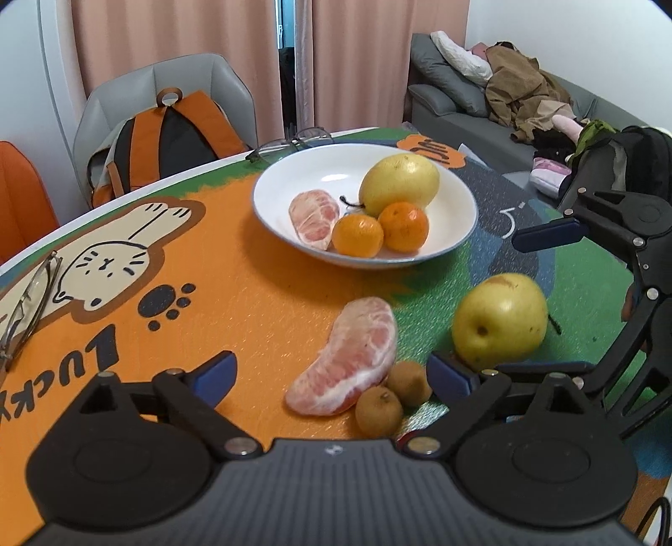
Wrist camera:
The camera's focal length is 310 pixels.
true distance the spot at 301,165 to the spot at 130,272 = 19.6 centimetres.
camera-to-spot at 416,368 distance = 15.9 centimetres.
the spot at 107,287 distance from the spot at 416,368 = 24.9 centimetres.
depth at the spot at 326,147 = 32.1 centimetres.
the spot at 584,327 depth value = 20.0 centimetres.
the spot at 301,165 distance from viewpoint = 30.7 centimetres.
